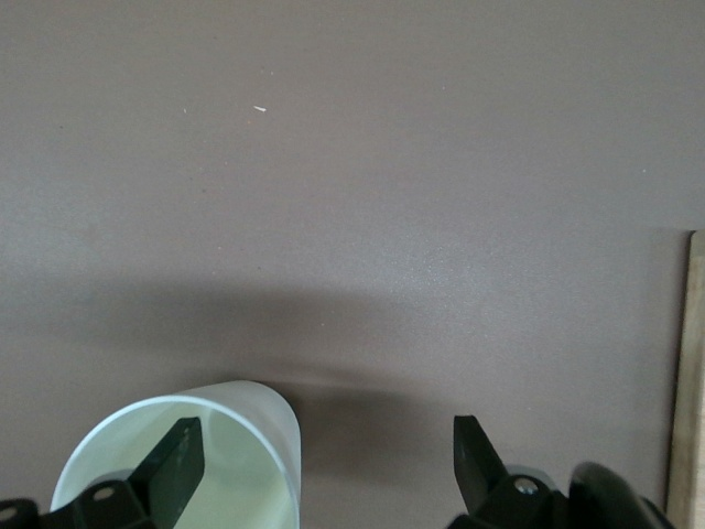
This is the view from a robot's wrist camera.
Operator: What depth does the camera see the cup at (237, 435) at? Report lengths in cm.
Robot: 20.6 cm.
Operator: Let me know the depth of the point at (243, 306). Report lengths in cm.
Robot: 21.1 cm.
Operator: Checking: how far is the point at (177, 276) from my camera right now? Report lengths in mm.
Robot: 212 mm.
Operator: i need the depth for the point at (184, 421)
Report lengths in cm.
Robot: 14.1 cm.
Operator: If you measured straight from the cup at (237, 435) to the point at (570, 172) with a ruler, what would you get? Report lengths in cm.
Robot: 21.1 cm.
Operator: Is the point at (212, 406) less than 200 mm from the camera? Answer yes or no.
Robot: Yes.
